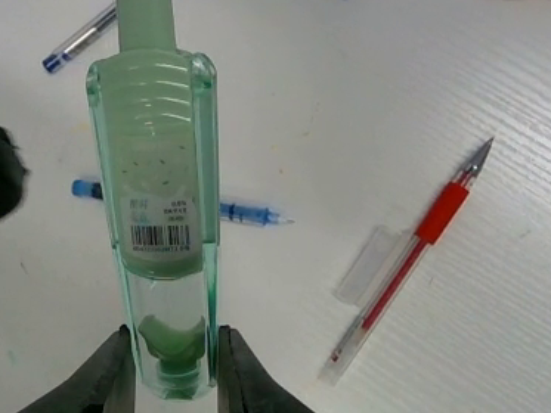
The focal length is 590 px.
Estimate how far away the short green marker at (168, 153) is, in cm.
12.8
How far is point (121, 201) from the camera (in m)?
0.127
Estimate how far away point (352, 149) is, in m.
0.281
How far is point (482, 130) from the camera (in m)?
0.263
